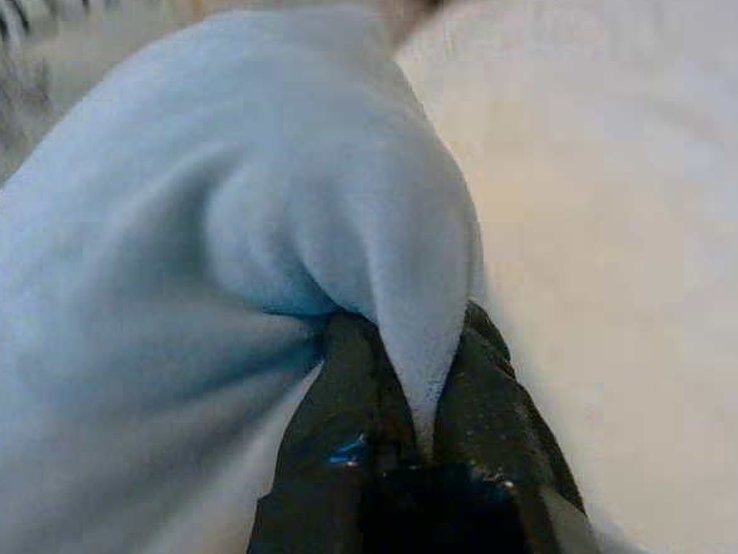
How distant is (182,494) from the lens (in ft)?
0.28

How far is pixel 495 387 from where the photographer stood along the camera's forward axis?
6.7 centimetres

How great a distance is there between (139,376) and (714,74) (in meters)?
0.57

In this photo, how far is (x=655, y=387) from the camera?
26.3 centimetres

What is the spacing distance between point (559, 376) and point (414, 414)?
0.805ft

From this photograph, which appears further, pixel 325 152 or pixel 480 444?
pixel 325 152

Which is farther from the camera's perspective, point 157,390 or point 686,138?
point 686,138

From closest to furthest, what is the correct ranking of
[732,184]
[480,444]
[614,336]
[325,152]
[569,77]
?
[480,444]
[325,152]
[614,336]
[732,184]
[569,77]

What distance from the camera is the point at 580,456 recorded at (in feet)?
0.82

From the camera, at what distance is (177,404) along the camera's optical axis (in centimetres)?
8.7

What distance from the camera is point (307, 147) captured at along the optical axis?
0.09 meters

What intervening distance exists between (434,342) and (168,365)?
4.7 cm

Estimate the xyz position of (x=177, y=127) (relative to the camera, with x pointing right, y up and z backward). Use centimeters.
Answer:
(-4.1, 3.2, -10.8)

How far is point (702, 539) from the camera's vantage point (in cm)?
20.9

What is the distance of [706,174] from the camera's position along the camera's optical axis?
0.37 m

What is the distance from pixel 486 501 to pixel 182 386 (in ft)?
0.18

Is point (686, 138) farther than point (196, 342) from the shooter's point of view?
Yes

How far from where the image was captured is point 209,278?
92 mm

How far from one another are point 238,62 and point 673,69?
1.722ft

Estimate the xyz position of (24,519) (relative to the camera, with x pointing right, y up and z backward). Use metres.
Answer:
(-0.055, -0.039, -0.080)

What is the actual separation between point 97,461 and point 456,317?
6.4 cm

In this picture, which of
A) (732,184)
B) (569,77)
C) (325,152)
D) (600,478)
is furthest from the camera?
(569,77)

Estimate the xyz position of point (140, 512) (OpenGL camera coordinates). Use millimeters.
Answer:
(-38, -39, -83)
